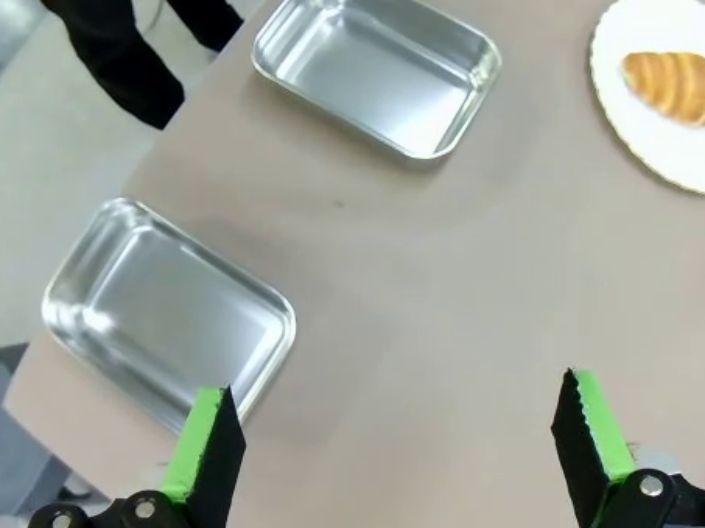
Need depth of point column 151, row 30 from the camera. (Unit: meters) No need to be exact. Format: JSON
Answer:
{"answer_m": 1.48}
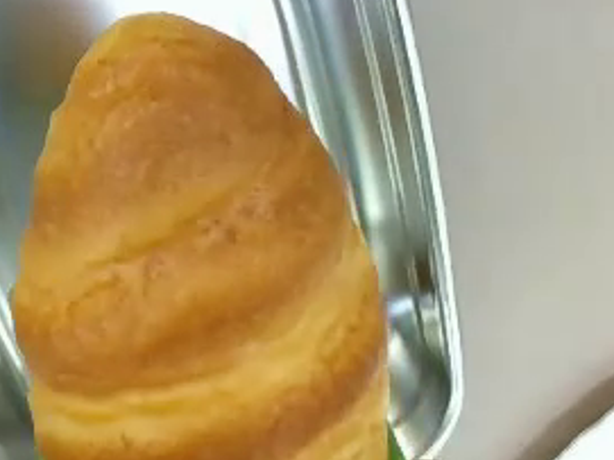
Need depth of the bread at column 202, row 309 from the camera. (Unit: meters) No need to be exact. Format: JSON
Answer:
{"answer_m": 0.10}
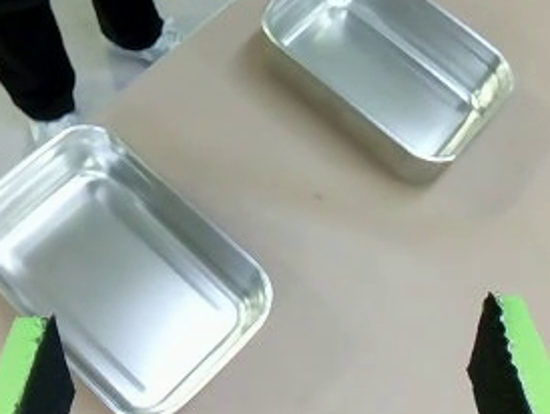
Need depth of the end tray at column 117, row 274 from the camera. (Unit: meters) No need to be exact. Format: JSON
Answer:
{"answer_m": 0.50}
